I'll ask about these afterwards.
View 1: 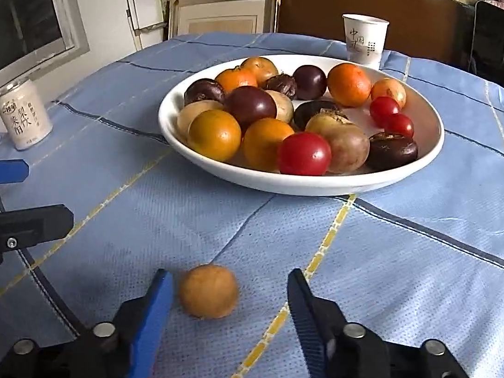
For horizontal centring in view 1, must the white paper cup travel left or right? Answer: left
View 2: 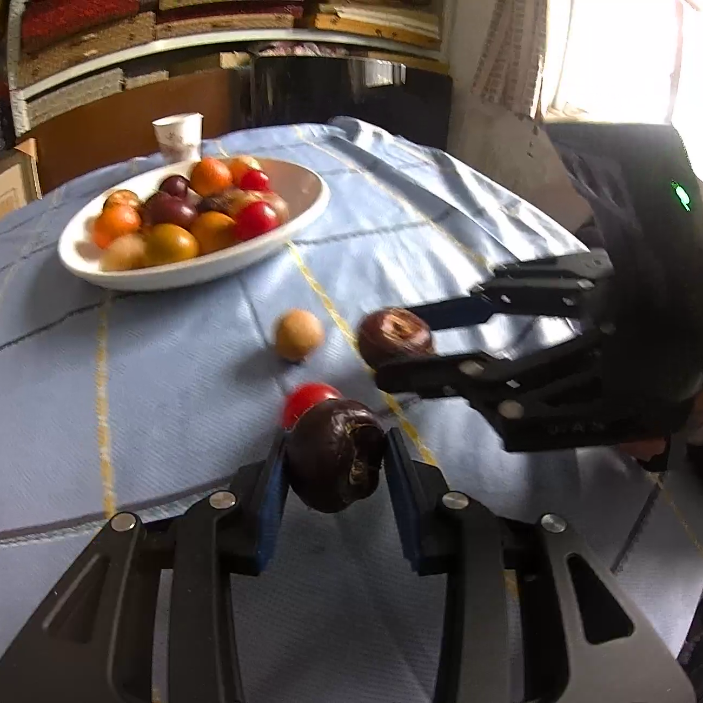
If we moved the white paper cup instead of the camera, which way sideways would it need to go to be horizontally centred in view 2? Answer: right
